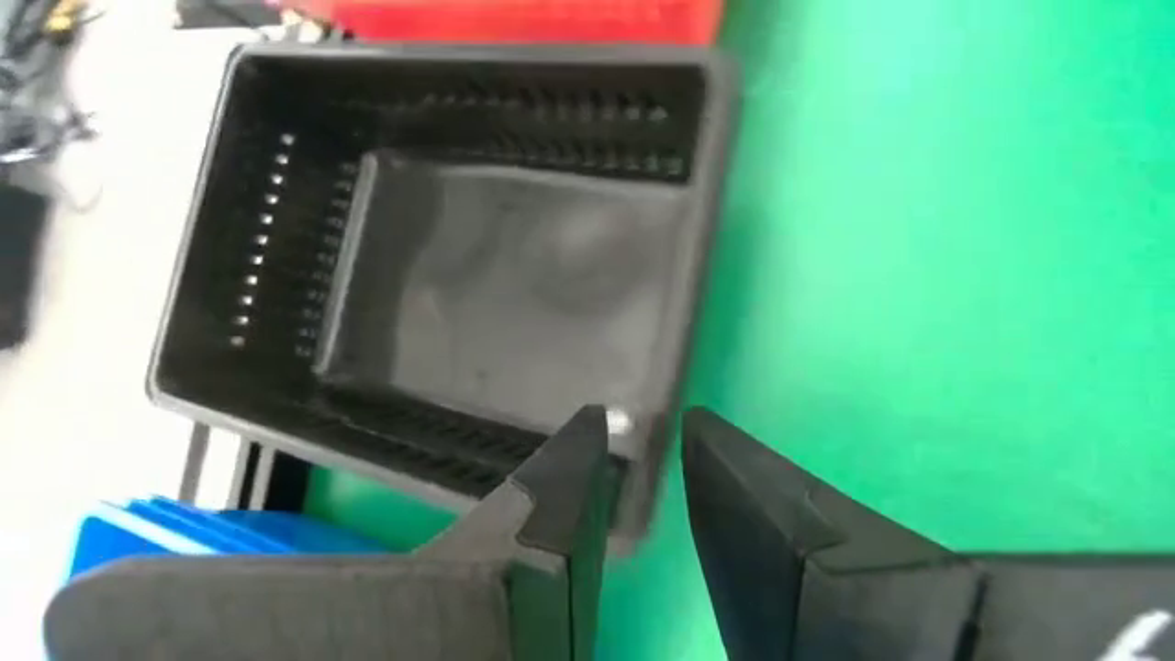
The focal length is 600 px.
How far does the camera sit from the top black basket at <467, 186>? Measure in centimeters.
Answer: I'd say 21.7 cm.
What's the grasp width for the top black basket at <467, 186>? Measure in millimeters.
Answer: Just about 114 mm.
